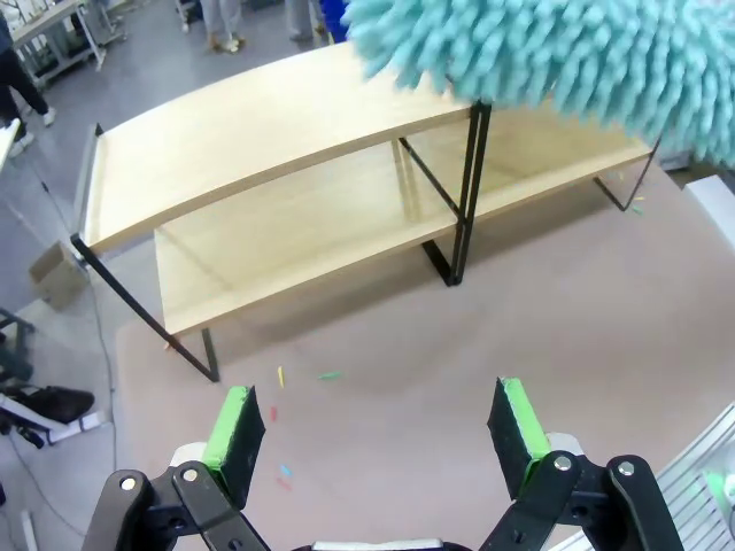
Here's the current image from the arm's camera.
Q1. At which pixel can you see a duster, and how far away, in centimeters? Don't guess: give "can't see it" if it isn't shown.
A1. 552,53, 16.3 cm

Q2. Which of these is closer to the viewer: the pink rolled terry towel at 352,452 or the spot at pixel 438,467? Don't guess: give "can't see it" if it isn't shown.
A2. can't see it

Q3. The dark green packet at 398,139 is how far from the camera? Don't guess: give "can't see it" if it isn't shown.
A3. can't see it

